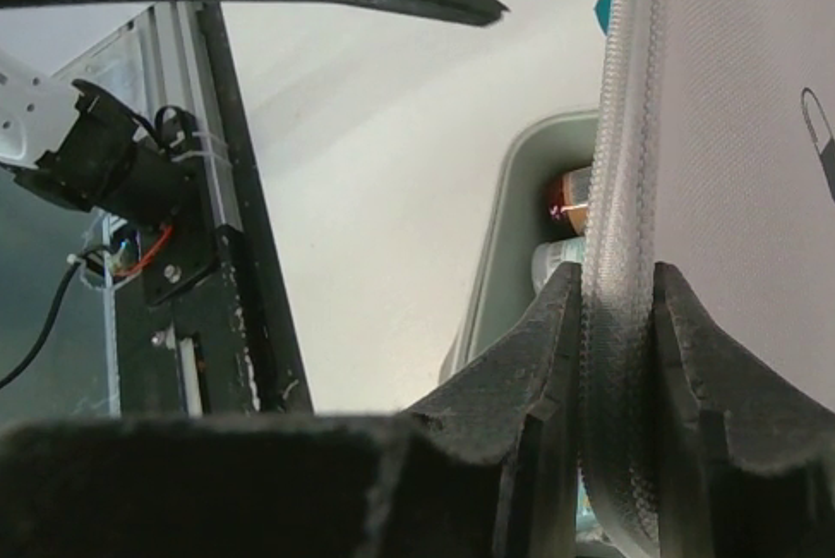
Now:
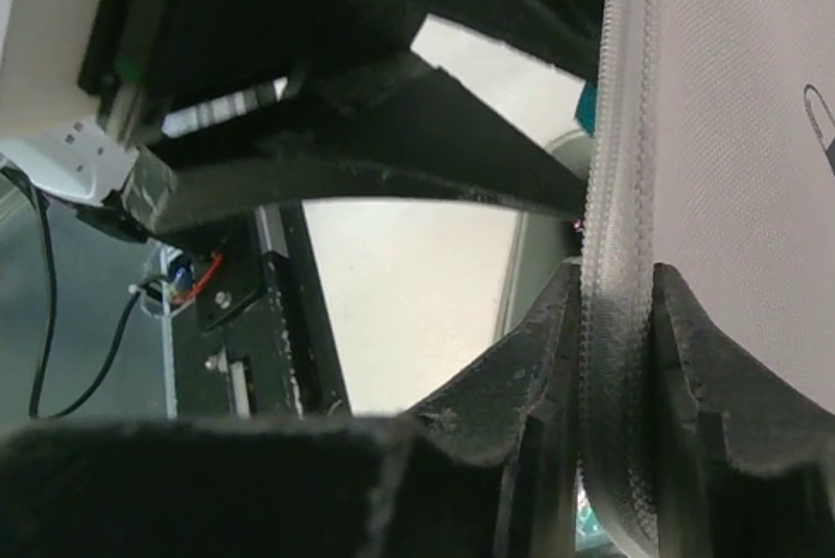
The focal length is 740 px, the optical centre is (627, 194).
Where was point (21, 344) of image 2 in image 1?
out of view
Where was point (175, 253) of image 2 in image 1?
[119, 223]
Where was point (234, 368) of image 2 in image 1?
[182, 345]
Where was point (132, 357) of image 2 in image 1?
[70, 331]
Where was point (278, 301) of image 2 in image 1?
[232, 276]
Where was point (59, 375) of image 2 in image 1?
out of view
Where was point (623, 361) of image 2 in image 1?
moved
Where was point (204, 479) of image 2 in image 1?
on the gripper
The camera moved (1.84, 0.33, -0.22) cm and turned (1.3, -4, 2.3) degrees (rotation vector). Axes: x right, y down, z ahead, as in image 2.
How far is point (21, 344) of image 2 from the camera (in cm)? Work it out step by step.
In image 1: out of view, so can't triangulate
Depth ≈ 74.7 cm
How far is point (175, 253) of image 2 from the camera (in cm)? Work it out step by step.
In image 1: (119, 223)
Lens distortion: small
With the camera's turn undone = (119, 223) rotated by (-1.3, 4, -2.3) degrees = (193, 257)
Disparity in x = 193 - 175 = 18 px
Pixels from centre = 193 - 627 = -434 px
Depth = (focal length × move right - pixels from centre × move ahead) / disparity = (740 × 1.84 - (-434) × (-0.22)) / 18 = (1361.6 - 95.48) / 18 = 1266.12 / 18 = 70.3 cm
